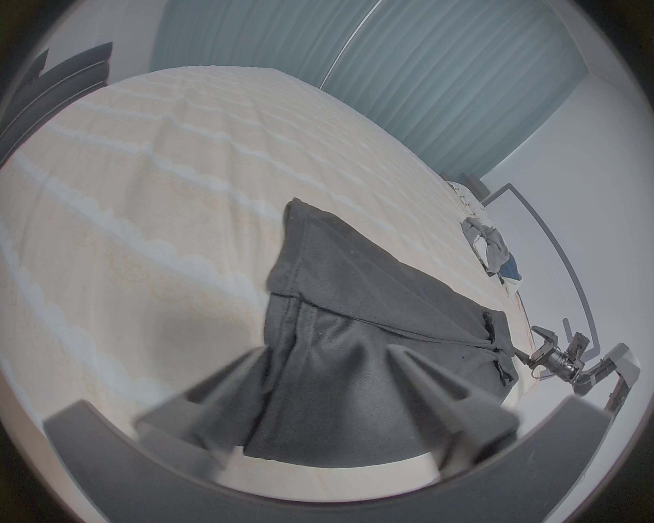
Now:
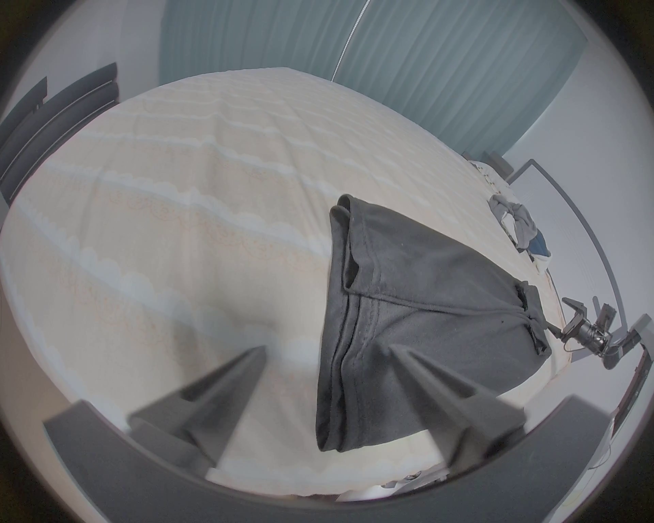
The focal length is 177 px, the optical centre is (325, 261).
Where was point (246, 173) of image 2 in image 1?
[172, 189]
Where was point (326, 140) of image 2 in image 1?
[284, 149]
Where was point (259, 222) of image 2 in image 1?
[169, 254]
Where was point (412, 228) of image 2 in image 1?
[364, 260]
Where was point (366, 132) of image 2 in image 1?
[336, 144]
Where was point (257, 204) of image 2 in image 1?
[172, 229]
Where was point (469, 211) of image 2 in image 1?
[439, 234]
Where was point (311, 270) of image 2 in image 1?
[218, 318]
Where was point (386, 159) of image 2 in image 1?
[351, 175]
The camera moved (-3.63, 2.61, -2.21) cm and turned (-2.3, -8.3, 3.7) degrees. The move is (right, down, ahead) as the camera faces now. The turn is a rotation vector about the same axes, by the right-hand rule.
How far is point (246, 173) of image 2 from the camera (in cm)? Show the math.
In image 1: (172, 189)
Lens distortion: too large to triangulate
Depth ≈ 14.5 cm
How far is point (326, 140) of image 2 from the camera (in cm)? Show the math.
In image 1: (284, 149)
Lens distortion: too large to triangulate
Depth ≈ 23.7 cm
